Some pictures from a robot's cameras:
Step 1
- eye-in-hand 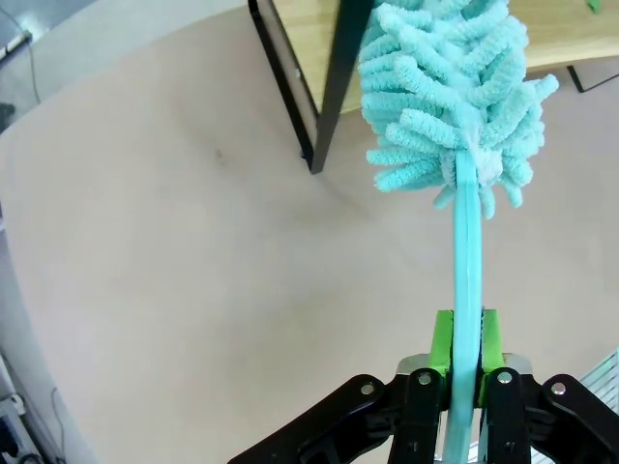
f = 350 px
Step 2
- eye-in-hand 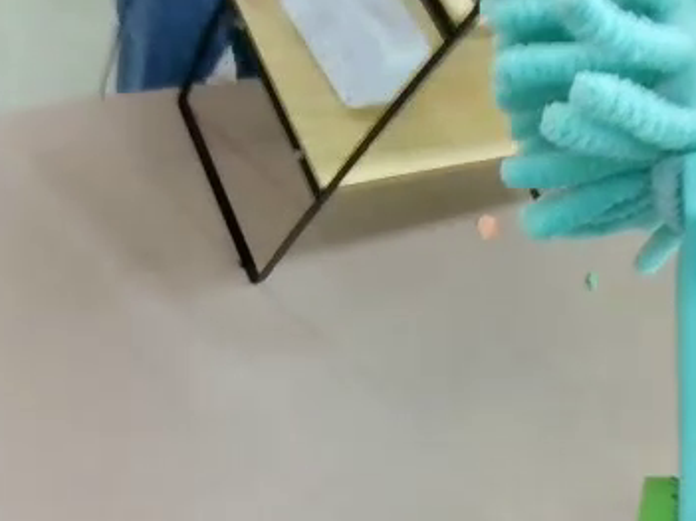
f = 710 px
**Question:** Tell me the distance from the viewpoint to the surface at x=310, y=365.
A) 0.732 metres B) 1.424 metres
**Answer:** A

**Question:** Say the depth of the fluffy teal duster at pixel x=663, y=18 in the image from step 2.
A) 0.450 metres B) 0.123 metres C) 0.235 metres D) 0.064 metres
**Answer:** B

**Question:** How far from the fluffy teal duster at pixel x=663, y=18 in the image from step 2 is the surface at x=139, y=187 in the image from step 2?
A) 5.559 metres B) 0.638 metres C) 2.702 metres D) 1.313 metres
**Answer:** B

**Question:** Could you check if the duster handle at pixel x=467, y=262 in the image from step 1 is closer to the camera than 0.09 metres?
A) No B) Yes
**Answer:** A

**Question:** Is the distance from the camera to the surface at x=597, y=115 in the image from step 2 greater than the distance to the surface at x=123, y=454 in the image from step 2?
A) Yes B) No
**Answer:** B

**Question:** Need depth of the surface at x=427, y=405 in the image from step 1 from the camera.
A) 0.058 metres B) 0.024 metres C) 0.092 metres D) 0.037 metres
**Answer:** C

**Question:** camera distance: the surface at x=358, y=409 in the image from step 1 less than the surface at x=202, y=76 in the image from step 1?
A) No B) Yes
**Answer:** B

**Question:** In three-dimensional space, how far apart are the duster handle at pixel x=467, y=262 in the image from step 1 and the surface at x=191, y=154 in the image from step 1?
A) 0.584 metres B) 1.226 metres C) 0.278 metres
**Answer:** C

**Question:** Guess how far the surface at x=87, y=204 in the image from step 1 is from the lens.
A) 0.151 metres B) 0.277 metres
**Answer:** B

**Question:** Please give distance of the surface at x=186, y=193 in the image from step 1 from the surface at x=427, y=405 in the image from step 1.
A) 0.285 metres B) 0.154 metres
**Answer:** A

